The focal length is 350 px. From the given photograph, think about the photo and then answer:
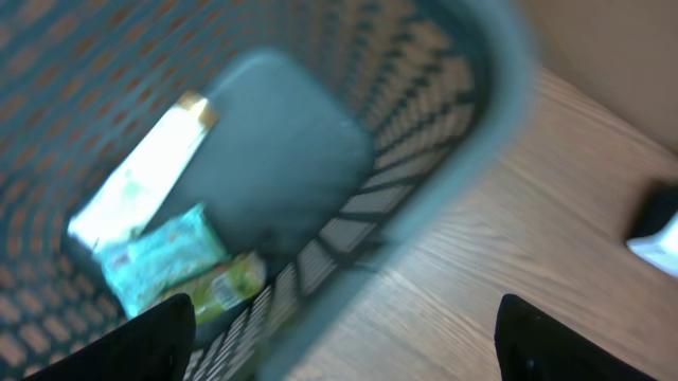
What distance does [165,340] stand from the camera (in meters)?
0.083

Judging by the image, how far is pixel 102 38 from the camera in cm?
28.1

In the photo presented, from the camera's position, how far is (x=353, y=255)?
204 mm

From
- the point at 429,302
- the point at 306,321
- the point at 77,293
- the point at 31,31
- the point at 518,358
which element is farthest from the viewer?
the point at 429,302

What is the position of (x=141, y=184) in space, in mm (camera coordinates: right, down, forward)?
(-229, -8, 393)

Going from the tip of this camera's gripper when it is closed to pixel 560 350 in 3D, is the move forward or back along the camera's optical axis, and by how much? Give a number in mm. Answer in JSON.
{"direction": "back", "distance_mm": 28}

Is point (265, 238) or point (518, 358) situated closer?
point (518, 358)

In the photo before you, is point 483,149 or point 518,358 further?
point 483,149

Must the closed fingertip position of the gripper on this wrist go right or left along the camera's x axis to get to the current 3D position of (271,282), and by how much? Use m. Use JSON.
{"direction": "left", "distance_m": 0.078}

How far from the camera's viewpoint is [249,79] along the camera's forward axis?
0.444 metres

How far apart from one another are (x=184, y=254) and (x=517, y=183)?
44.8 cm

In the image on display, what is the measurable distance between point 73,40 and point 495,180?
0.492 metres

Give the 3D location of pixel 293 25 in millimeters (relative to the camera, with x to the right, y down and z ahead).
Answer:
(-52, -187, 385)

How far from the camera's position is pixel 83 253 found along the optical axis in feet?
1.301

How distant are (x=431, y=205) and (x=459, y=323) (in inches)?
13.44

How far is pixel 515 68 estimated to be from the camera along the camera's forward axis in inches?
7.61

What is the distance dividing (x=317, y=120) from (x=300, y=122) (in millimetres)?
22

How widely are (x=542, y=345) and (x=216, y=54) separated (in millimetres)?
427

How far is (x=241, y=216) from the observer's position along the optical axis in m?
0.424

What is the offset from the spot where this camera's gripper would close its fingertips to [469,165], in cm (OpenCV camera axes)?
(7.1, -4.8, 9.1)

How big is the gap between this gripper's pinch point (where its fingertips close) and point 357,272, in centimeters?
8.7

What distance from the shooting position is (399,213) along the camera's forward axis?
19.0 centimetres

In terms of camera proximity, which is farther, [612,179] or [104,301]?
[612,179]

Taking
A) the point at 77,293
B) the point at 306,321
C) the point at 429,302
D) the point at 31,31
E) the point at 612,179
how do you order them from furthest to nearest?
1. the point at 612,179
2. the point at 429,302
3. the point at 77,293
4. the point at 31,31
5. the point at 306,321

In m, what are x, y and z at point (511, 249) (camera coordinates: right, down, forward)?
(0.238, 0.080, 0.477)

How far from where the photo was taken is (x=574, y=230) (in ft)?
1.597

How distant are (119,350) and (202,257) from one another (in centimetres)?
34.8
